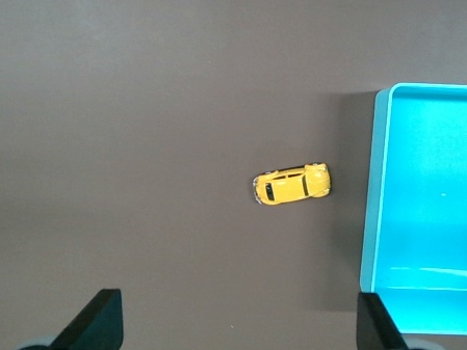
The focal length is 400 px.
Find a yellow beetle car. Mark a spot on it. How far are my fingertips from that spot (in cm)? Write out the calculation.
Where the fingertips would meet: at (243, 301), depth ≈ 16.4 cm
Yellow beetle car: at (303, 182), depth ≈ 55.5 cm
Ahead = object depth - fingertip depth = 55.5 - 16.4 = 39.1 cm
Right of the fingertips ≈ 5.7 cm
Down from the fingertips ≈ -2.3 cm
Distance = sqrt(ahead^2 + right^2 + down^2) = sqrt(39.1^2 + 5.7^2 + (-2.3)^2) = 39.6 cm
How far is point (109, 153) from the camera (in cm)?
58.7
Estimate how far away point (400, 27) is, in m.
0.553
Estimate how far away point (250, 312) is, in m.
0.626
